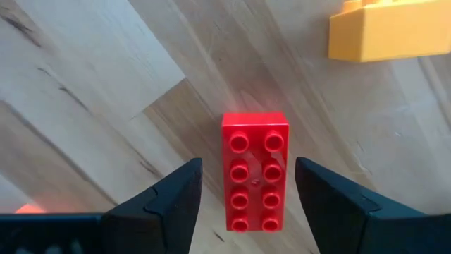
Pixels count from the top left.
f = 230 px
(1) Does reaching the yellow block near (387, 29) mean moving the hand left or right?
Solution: right
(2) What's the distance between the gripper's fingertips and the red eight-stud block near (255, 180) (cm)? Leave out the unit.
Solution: 0.8
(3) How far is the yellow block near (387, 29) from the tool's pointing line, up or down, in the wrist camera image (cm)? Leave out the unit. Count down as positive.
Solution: -6.0
